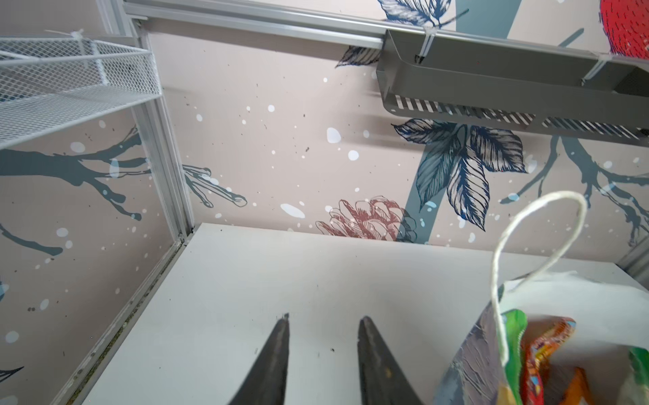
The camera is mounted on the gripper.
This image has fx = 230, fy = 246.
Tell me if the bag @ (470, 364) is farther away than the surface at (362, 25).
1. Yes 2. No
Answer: 2
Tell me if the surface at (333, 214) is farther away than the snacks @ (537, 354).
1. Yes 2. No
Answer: 1
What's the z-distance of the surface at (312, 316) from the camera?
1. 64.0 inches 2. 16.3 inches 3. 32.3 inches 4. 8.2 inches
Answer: 2
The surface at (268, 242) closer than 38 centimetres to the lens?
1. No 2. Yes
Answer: 1
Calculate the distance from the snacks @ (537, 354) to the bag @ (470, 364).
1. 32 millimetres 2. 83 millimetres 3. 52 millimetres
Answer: 2
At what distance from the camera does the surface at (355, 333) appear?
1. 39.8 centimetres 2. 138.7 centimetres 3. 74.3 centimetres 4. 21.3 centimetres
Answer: 1
